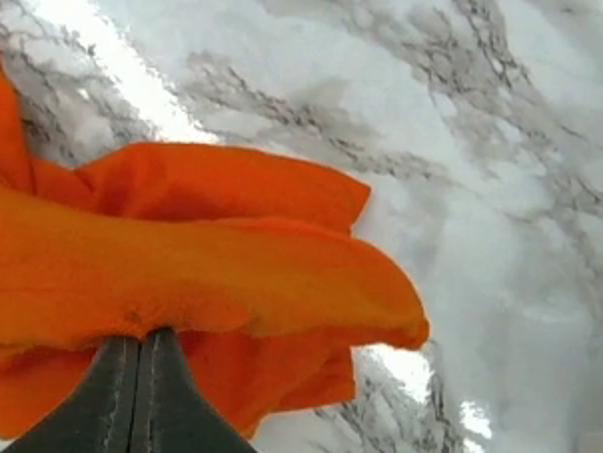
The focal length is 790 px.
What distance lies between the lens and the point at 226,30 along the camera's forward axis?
0.36 m

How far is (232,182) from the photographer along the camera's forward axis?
1.063 feet

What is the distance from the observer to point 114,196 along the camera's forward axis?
322mm

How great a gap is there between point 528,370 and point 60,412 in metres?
0.30

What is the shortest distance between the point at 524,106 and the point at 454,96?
0.03 meters

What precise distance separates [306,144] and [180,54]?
7.1cm

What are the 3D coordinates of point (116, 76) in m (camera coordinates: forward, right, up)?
(0.358, -0.086, 0.070)

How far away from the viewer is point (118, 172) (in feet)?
1.06

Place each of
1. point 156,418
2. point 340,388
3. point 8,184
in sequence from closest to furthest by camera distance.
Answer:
point 156,418 → point 8,184 → point 340,388

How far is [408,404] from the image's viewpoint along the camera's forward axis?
14.13 inches

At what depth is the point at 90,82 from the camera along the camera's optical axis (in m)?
0.36

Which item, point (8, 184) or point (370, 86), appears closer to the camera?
point (8, 184)

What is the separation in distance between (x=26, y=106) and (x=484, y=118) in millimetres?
209

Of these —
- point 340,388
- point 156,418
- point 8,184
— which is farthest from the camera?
point 340,388

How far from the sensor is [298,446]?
1.164 feet

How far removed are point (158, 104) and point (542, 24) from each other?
17.5 centimetres

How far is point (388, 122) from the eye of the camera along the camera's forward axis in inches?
14.35

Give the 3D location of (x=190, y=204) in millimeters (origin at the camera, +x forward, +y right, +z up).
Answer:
(320, -46, 9)

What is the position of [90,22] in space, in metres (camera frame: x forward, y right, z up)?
(0.359, -0.099, 0.096)

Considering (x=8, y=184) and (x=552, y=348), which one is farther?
(x=552, y=348)

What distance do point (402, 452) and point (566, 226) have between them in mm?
123

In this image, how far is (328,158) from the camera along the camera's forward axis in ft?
1.19

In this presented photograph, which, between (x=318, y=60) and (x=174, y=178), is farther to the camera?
(x=318, y=60)
